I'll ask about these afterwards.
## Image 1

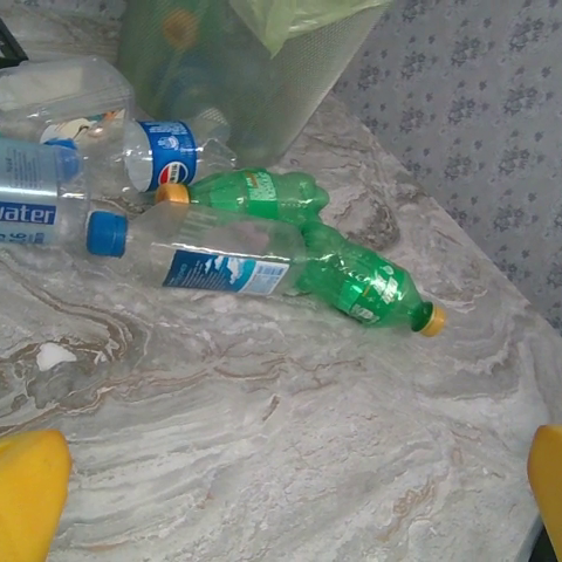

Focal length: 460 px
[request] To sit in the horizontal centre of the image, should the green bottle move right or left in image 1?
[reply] left
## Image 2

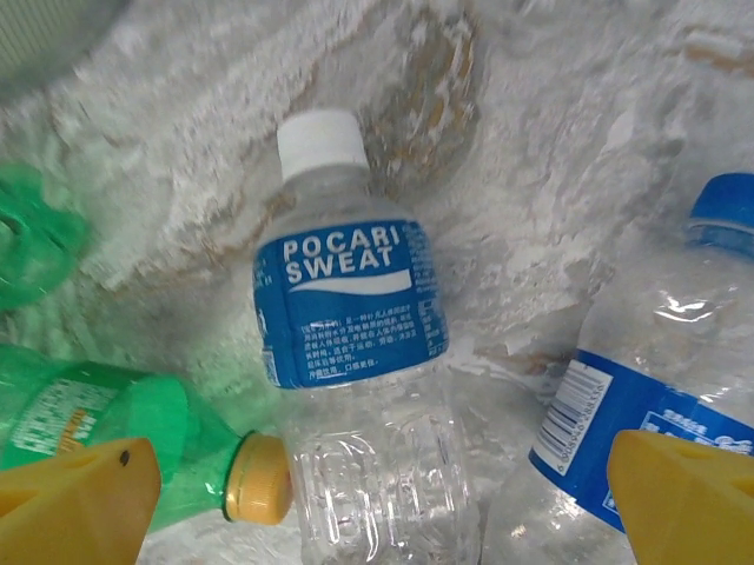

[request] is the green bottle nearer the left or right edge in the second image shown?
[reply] left
